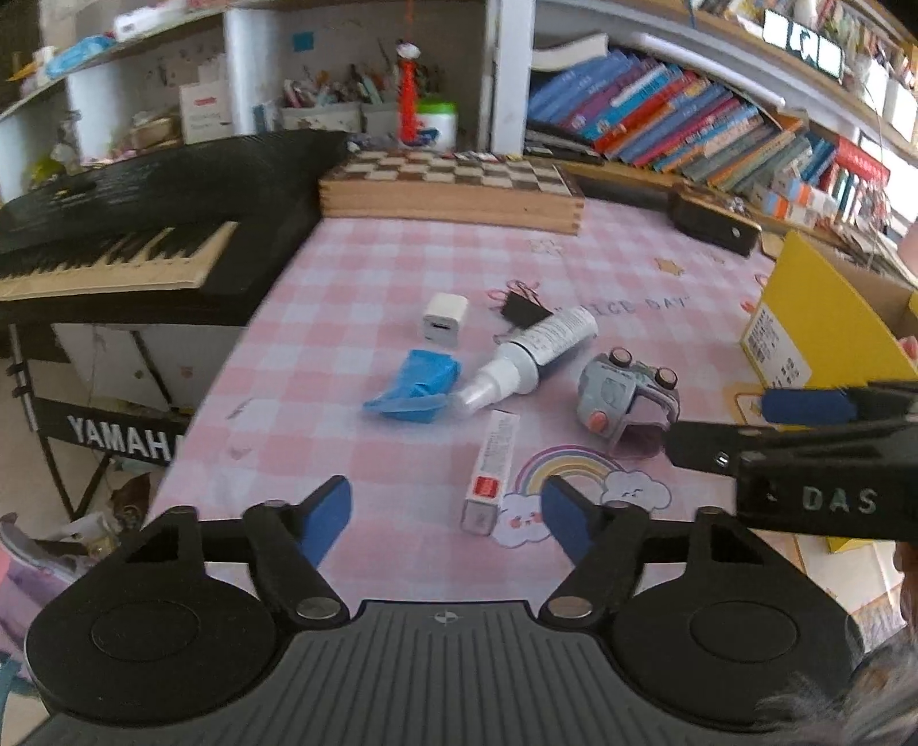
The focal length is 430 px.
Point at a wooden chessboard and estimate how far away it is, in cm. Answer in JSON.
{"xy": [419, 185], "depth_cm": 41.3}
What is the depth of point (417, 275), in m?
0.358
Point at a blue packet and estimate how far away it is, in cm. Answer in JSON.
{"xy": [422, 384], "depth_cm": 23.2}
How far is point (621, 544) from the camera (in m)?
0.077
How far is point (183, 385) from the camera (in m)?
0.966
